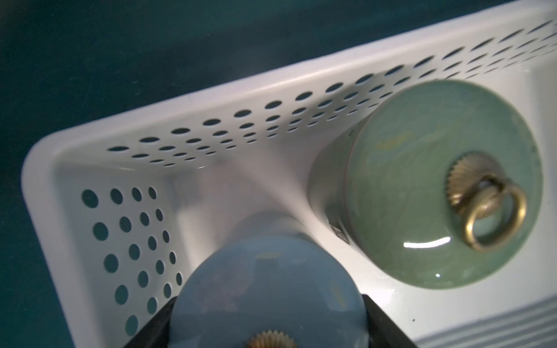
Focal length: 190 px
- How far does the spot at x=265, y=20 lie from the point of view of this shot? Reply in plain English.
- Looks like 15.3 cm.
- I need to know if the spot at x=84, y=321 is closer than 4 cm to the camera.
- No
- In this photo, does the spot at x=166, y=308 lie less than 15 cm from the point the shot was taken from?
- Yes
